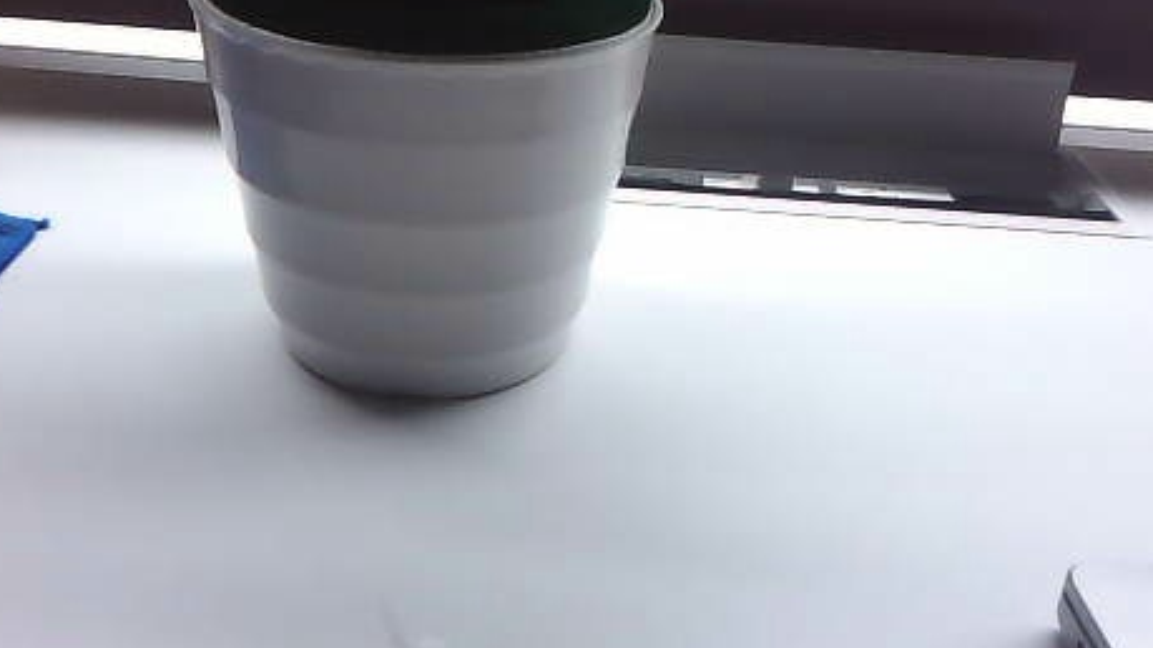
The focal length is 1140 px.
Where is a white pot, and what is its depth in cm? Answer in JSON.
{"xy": [423, 194], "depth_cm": 34.8}
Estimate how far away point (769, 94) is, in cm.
64.9
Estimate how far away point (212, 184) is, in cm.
54.3
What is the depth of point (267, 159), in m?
0.359
